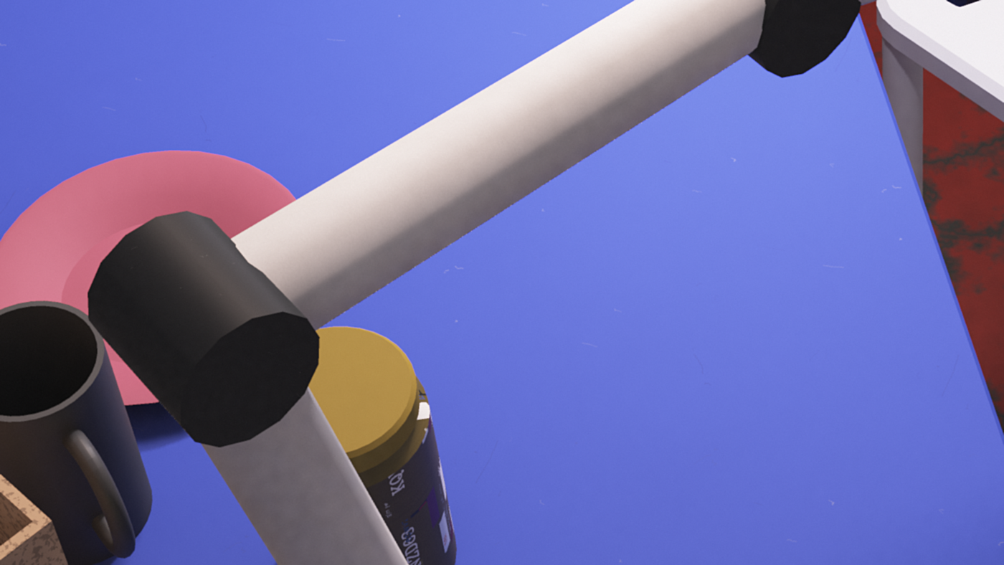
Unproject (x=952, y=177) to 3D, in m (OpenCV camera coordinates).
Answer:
(0.383, -0.089, 2.485)

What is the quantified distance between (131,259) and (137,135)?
0.595 metres

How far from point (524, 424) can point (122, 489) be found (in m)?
0.190

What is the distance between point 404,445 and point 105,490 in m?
0.137

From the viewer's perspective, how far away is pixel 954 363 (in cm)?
136.7

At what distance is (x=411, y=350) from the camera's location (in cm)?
140.8

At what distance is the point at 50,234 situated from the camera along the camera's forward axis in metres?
1.467

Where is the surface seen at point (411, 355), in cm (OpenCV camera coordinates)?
(-4.4, 3.5, 140.6)

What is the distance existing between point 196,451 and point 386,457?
0.613 ft

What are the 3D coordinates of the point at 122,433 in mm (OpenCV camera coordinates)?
(-170, 68, 1313)

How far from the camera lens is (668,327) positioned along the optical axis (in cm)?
140.0

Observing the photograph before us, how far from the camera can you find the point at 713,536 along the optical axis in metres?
1.317

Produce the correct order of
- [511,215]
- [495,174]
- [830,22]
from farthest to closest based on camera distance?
[511,215]
[830,22]
[495,174]

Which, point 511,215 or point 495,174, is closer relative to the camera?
point 495,174

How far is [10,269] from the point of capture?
1.451m

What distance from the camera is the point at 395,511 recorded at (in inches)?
48.92

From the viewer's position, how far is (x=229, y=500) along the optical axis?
1.360 m

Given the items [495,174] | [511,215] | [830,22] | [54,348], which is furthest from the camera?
[511,215]

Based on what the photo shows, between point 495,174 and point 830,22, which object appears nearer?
point 495,174

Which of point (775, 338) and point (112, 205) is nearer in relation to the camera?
point (775, 338)

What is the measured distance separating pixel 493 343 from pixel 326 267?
44.9cm

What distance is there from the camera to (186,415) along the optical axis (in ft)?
3.022

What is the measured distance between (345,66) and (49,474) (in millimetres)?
341
